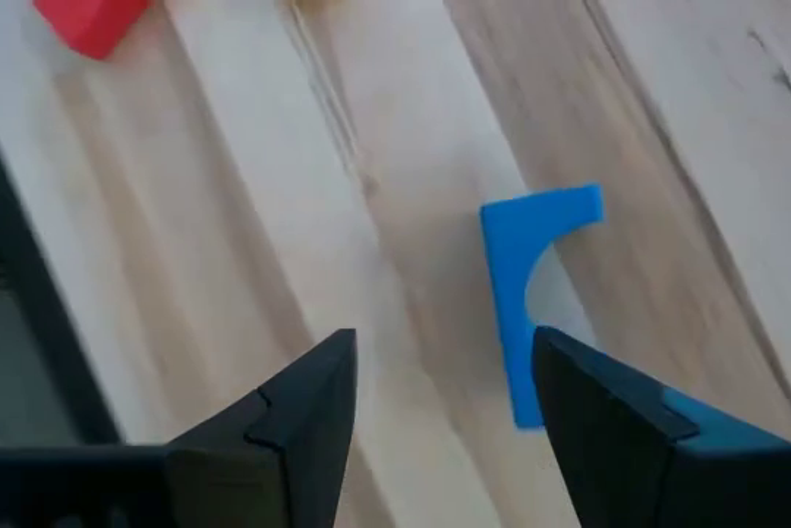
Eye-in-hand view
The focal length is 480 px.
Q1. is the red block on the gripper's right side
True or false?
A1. False.

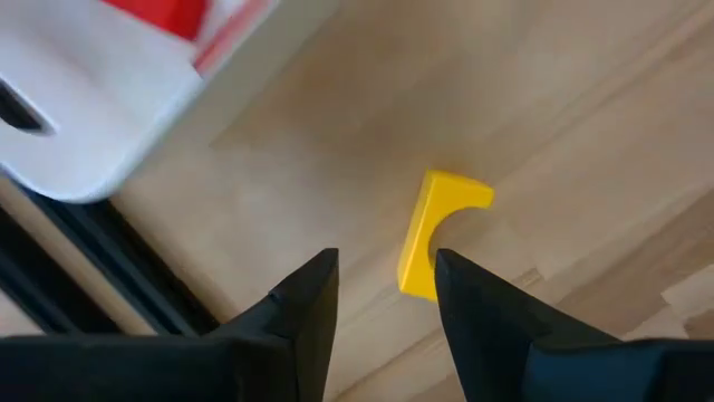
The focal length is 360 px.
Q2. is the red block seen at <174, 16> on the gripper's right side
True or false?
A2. False.

